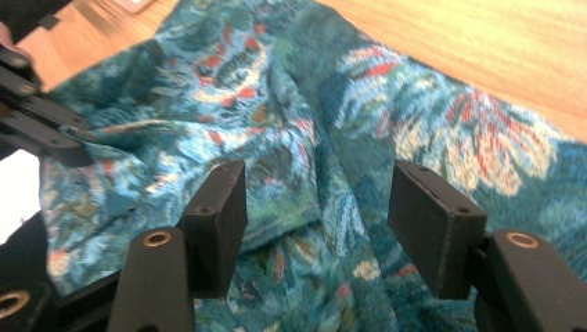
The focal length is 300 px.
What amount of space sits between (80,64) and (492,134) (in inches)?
14.79

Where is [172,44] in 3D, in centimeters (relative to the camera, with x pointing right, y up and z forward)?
(-8.8, 8.9, 21.9)

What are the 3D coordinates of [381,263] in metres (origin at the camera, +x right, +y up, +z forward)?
(0.034, -0.038, 0.115)

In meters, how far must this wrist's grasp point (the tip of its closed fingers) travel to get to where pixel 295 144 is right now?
0.026

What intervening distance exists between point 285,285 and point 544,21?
0.188 meters

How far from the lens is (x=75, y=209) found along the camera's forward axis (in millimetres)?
201

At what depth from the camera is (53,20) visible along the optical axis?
1.349 ft

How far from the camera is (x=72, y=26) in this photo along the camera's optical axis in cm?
37.6

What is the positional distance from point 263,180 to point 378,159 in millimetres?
50

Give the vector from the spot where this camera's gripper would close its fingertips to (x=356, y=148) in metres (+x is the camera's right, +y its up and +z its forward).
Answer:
(0.020, 0.014, 0.024)

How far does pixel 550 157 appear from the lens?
0.340 ft

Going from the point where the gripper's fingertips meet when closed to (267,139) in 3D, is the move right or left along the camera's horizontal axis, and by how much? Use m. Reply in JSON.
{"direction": "left", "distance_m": 0.020}

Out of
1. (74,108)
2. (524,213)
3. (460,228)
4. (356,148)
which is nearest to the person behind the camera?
(460,228)

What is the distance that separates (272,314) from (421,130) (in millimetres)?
96

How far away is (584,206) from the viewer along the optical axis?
9.5cm

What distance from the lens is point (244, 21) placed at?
0.704 feet

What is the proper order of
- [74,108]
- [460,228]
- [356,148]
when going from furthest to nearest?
[74,108] > [356,148] > [460,228]

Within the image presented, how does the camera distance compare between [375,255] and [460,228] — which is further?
[375,255]

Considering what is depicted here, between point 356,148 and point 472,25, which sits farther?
point 472,25

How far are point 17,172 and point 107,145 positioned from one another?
13.4 centimetres

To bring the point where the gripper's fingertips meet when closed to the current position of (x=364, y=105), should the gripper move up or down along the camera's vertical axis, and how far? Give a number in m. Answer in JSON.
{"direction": "up", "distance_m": 0.035}

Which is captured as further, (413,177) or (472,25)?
(472,25)

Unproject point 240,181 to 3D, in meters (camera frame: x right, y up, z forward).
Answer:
(-0.016, -0.005, 0.091)

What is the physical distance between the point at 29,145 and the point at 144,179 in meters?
0.066

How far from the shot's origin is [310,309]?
0.115 meters

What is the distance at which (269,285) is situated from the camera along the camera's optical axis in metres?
0.121

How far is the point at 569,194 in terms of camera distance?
98mm
